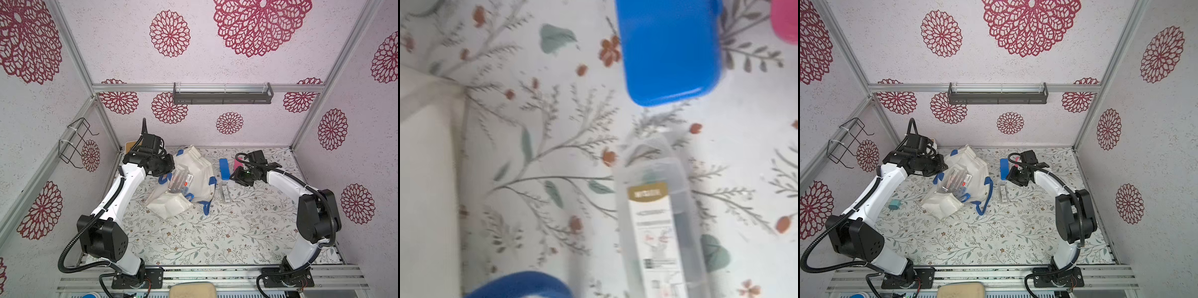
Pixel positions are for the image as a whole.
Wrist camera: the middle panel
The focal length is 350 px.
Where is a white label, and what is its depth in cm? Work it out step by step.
Position in the image: (661, 250)
Endpoints: (641, 279), (683, 271)
Apparent size = √((683 − 641)² + (279 − 271)²) = 43 px
True size ≈ 2.4 cm
Depth = focal length × true size ÷ apparent size = 350 × 2.4 ÷ 43 = 19.5 cm
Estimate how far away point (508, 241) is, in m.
0.29
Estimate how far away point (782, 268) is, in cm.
17.2
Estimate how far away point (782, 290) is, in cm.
17.3
